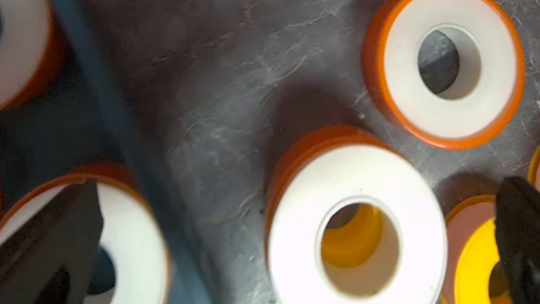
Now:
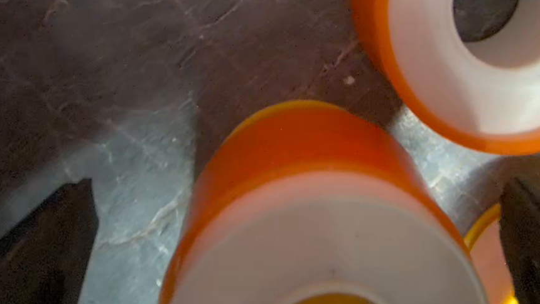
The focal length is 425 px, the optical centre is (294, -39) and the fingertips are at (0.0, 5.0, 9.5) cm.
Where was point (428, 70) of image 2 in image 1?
[407, 100]
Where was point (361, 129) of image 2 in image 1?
[371, 136]
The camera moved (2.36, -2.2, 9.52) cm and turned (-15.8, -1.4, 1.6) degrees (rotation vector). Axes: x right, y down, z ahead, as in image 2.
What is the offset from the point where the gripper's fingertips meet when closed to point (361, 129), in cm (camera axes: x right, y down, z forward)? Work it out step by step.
Same point in image 1: (371, 136)
Lens distortion: small
Without the rotation = (371, 136) rotated by (15.8, 1.4, -1.6) degrees = (379, 8)
Shift in y = 8 − 129 = -121 px
Pixels from centre = 8 − (-39) = 47 px
Depth = (focal length × move down − pixels from centre × move ahead) ÷ shift = (425 × (-2.2) − 47 × 9.52) ÷ (-121) = (-935 − 447.44) ÷ (-121) = -1382.44 ÷ (-121) = 11.4 cm
Right of the camera ≈ 1.8 cm
Down from the camera ≈ 4.2 cm
From the fingertips = (right, down, depth) − fingertips = (1.8, 4.2, 11.4) − (0.0, 5.0, 9.5) = (1.8, -0.8, 1.9) cm
If I closed now, would that point be between the fingertips? no
